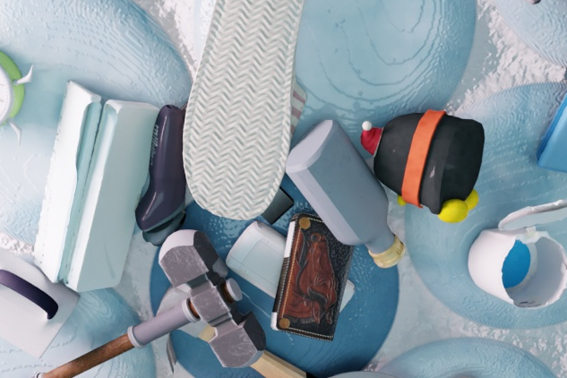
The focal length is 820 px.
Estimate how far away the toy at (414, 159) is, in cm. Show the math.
Edges: (360, 141), (484, 141)
Actual size: about 12.1 cm
Apparent size = 484 - 360 = 124 px
Distance = focal length * actual size / apparent size = 820 * 12.1 / 124 = 80.0 cm
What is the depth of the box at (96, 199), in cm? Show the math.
Edges: (114, 99), (74, 290)
Actual size: about 19.7 cm
Apparent size = sqrt((114 - 74)^2 + (290 - 99)^2) = 195 px
Distance = focal length * actual size / apparent size = 820 * 19.7 / 195 = 82.8 cm
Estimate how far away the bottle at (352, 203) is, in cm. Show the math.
Edges: (304, 137), (398, 262)
Actual size: about 15.6 cm
Apparent size = sqrt((398 - 304)^2 + (262 - 137)^2) = 156 px
Distance = focal length * actual size / apparent size = 820 * 15.6 / 156 = 82.0 cm
